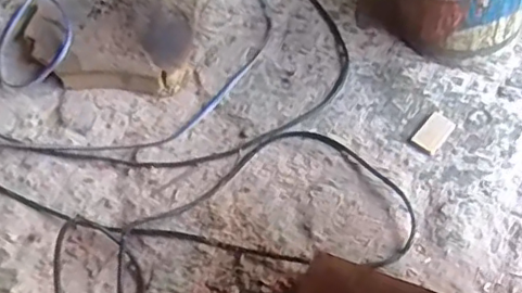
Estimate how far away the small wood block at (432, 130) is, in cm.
82.1
